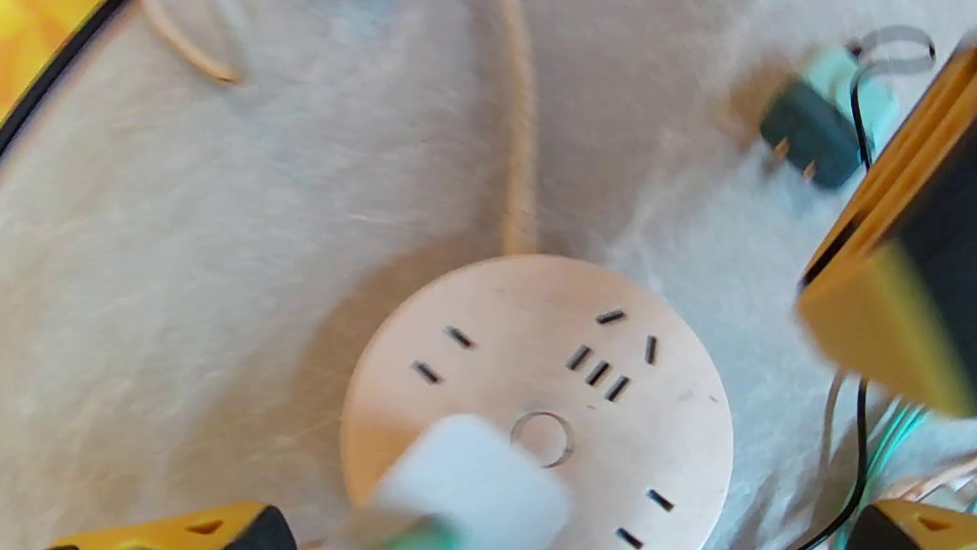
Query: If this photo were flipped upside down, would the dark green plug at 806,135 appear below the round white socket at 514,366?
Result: yes
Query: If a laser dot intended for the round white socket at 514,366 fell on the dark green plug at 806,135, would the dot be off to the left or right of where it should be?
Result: right
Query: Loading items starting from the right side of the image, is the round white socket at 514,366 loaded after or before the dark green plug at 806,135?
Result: after
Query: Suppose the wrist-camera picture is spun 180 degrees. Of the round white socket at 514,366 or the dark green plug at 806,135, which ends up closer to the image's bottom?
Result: the dark green plug
